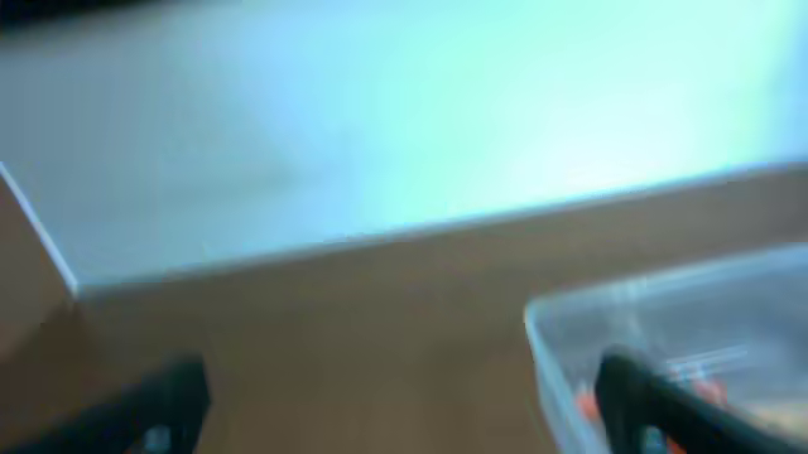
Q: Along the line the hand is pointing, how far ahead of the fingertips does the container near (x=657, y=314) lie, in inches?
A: Still 8.0 inches.
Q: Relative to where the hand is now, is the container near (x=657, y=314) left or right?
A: Right!
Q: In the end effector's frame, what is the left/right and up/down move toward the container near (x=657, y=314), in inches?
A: It's 8.3 inches to the right and 5.7 inches down in the gripper's frame.
